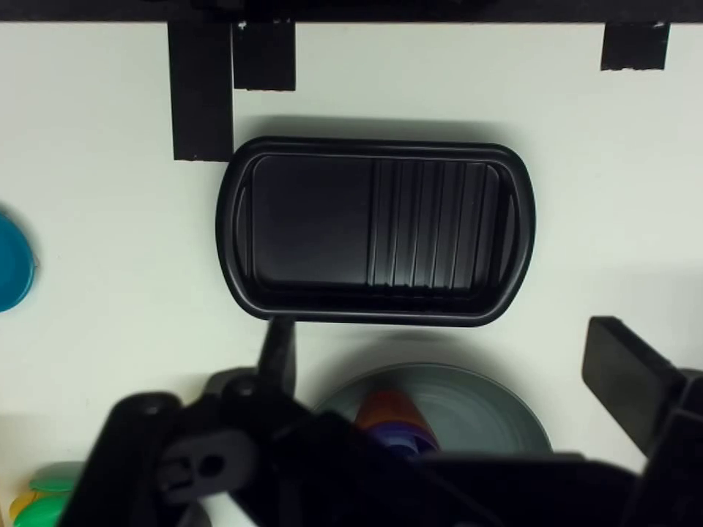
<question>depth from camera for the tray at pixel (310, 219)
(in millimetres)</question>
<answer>I'd estimate 461 millimetres.</answer>
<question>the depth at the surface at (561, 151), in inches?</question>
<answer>That's 17.8 inches.</answer>
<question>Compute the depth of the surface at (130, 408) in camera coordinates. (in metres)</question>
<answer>The surface at (130, 408) sits about 0.105 metres away.</answer>
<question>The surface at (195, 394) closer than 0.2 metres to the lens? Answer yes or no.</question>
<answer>no</answer>
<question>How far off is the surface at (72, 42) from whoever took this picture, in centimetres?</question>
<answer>Roughly 42.2 centimetres.</answer>
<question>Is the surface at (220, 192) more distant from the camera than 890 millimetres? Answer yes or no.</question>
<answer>no</answer>
